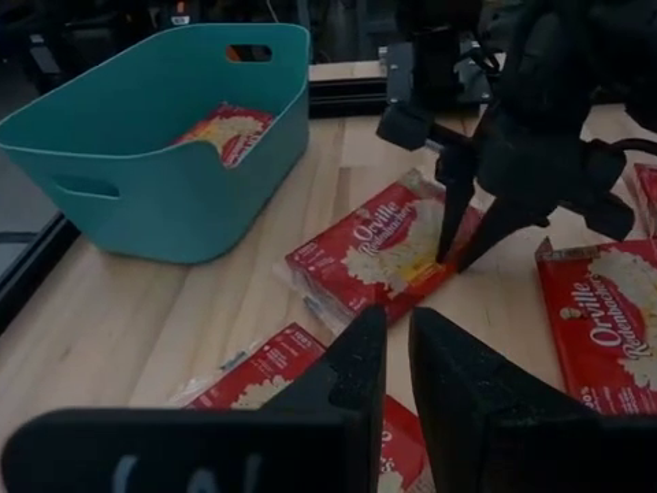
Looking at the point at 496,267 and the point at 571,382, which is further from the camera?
the point at 496,267

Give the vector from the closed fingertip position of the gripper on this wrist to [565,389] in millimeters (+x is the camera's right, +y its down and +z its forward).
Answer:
(125, 66, 147)

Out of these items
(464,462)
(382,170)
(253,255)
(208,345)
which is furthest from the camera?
(382,170)

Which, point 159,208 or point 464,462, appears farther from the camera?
point 159,208

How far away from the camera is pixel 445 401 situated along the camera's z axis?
0.245 feet

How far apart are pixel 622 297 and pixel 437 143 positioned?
16.5cm

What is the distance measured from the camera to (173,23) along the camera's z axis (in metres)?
2.324

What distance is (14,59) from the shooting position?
3.148m

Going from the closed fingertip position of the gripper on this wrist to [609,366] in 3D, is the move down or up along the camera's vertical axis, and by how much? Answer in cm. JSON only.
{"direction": "down", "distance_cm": 5.2}

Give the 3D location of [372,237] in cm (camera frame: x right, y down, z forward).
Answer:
(3.7, -0.7, 36.1)

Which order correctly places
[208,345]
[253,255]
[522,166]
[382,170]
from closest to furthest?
[522,166] < [208,345] < [253,255] < [382,170]

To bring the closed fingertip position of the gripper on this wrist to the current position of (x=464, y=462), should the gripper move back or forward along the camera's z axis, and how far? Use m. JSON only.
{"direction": "back", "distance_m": 0.042}

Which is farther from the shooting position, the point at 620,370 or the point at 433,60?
the point at 433,60

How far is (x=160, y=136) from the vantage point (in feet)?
1.679

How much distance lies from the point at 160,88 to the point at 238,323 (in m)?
0.312

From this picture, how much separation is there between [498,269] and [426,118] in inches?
5.21

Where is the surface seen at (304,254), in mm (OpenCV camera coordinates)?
(-18, 6, 356)

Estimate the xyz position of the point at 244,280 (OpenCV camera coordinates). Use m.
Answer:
(-0.068, 0.027, 0.369)

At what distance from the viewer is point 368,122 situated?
0.546m

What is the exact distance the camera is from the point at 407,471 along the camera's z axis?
0.225 meters

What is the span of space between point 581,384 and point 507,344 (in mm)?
52

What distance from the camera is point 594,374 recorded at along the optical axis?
0.823 ft

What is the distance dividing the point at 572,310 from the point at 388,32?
8.638 feet

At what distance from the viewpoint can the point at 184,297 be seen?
36.3 cm

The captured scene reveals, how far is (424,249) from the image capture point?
13.66 inches

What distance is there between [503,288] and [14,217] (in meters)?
2.268

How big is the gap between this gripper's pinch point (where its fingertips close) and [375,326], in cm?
2.1
